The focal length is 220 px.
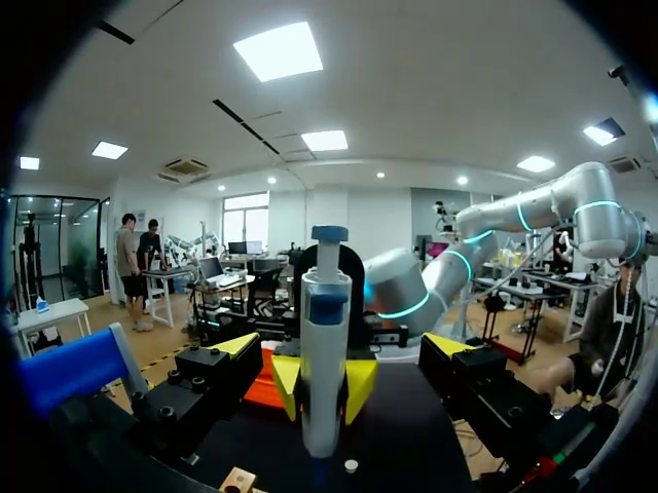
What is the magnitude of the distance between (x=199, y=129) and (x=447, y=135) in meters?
3.332

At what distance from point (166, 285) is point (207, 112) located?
7.380 ft

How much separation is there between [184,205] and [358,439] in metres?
5.938

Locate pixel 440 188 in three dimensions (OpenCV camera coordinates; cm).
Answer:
(260.3, -176.6, 500.0)

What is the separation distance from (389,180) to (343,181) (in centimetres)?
102.5

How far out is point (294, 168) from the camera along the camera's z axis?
3.796m

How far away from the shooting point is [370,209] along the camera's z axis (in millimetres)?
5185

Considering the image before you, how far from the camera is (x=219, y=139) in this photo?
2399mm

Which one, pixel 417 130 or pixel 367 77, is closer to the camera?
pixel 367 77

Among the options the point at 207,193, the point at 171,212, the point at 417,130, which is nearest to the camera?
the point at 417,130

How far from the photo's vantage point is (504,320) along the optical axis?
8.605ft

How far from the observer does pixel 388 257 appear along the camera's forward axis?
35.7cm

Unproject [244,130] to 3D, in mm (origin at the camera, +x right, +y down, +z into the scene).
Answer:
(-1256, -1668, 2335)

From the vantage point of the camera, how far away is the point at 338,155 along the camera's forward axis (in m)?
3.500

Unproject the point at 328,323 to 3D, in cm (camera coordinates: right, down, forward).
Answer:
(-0.5, 2.9, 9.4)

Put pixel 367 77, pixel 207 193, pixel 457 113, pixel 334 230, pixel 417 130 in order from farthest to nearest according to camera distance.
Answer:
pixel 207 193 > pixel 417 130 > pixel 457 113 > pixel 367 77 > pixel 334 230

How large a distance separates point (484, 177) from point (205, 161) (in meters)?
5.502

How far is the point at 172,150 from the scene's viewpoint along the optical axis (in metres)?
2.296

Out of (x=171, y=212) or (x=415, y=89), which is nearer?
(x=415, y=89)

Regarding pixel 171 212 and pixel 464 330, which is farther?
pixel 171 212

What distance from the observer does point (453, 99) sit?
159.4 centimetres

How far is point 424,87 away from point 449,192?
402.6 centimetres

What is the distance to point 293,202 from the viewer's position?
5.356 m
